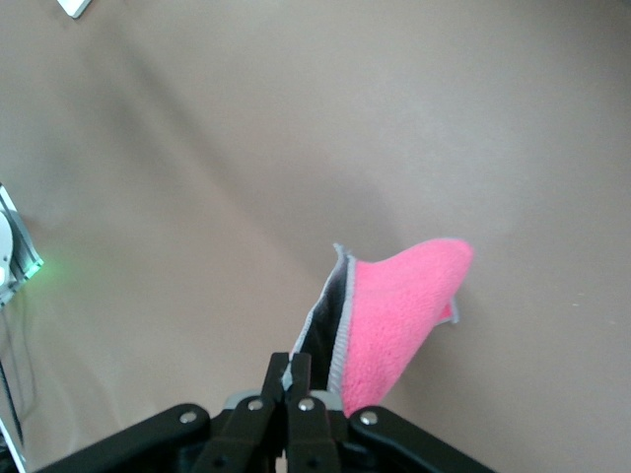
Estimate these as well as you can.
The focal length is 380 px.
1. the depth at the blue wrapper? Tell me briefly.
I can't answer that: there isn't a blue wrapper in the photo.
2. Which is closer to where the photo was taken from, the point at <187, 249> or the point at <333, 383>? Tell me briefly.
That's the point at <333, 383>.
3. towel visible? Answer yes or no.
Yes.
